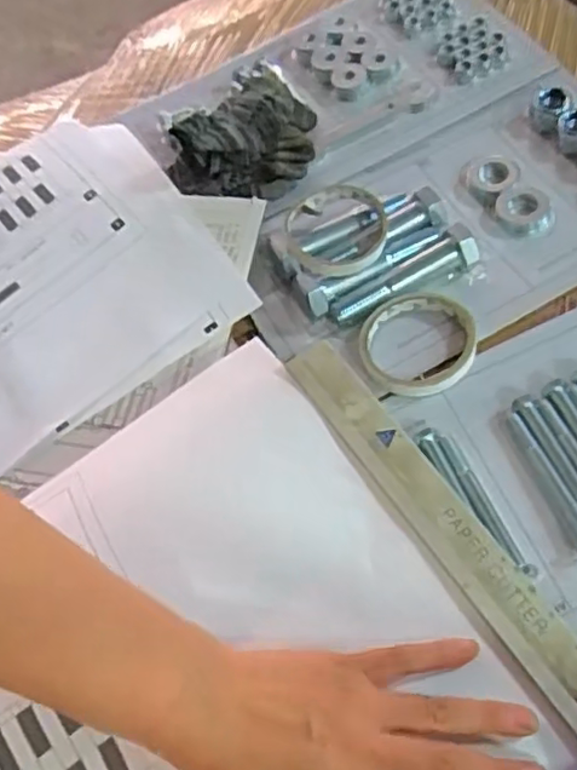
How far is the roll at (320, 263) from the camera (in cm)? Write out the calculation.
Edge pixels: (284, 231), (388, 231)
True size ≈ 8.3 cm
Size in the image = 388 - 284 = 104 px
Focal length ≈ 710 px
Depth = focal length * true size / size in the image = 710 * 8.3 / 104 = 56.7 cm
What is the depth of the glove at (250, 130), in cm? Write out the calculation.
Edge pixels: (166, 129), (315, 129)
True size ≈ 13.0 cm
Size in the image = 315 - 166 = 149 px
Depth = focal length * true size / size in the image = 710 * 13.0 / 149 = 61.9 cm
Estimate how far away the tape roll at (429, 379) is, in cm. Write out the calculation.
Edge pixels: (357, 343), (478, 343)
True size ≈ 9.2 cm
Size in the image = 478 - 357 = 121 px
Depth = focal length * true size / size in the image = 710 * 9.2 / 121 = 54.0 cm
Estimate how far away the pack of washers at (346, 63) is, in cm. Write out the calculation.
Edge pixels: (314, 26), (379, 84)
True size ≈ 8.6 cm
Size in the image = sqrt((379 - 314)^2 + (84 - 26)^2) = 87 px
Depth = focal length * true size / size in the image = 710 * 8.6 / 87 = 70.2 cm
